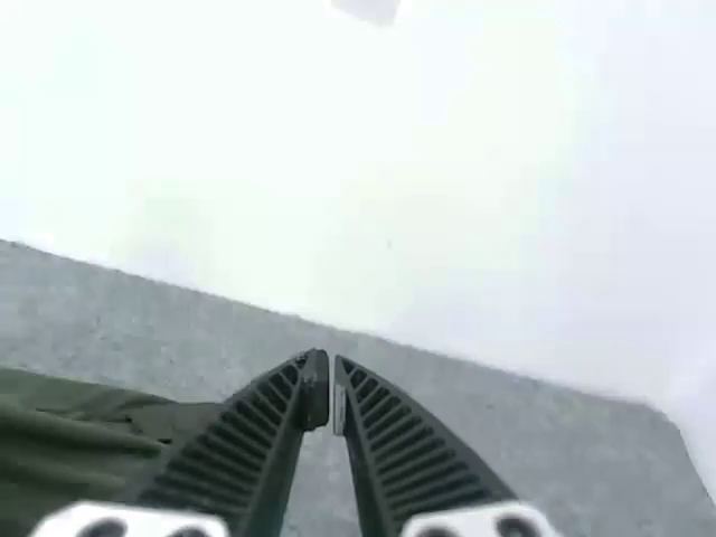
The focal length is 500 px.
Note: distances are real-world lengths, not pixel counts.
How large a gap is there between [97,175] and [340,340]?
1.025ft

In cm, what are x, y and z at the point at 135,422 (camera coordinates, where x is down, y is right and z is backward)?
(12.2, -18.5, -40.3)

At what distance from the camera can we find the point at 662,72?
1.453 ft

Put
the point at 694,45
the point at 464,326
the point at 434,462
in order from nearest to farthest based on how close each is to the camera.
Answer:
1. the point at 434,462
2. the point at 694,45
3. the point at 464,326

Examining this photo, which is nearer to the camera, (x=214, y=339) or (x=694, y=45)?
(x=694, y=45)

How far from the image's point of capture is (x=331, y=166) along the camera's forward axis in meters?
0.514

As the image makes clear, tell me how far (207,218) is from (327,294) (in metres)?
0.164

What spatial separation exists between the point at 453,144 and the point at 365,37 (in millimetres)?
129

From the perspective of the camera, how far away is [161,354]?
48.9 centimetres

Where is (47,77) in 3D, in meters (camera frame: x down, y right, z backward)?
(-0.178, -0.299, -0.470)

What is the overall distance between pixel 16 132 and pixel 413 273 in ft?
1.438

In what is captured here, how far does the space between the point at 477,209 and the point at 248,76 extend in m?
0.262

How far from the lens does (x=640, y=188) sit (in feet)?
1.672

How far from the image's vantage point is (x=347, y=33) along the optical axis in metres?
0.438

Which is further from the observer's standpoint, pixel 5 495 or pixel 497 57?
pixel 497 57

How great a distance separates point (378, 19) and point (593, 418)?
48.7cm

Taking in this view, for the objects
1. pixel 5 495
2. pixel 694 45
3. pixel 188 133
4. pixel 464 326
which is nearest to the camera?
pixel 5 495

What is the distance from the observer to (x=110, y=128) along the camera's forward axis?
1.638 ft

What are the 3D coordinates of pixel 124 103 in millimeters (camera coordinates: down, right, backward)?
(-158, -233, -484)

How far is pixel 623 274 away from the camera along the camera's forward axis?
0.573m

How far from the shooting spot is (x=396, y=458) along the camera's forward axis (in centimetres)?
9.2

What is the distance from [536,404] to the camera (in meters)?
0.580

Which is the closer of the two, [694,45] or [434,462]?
[434,462]
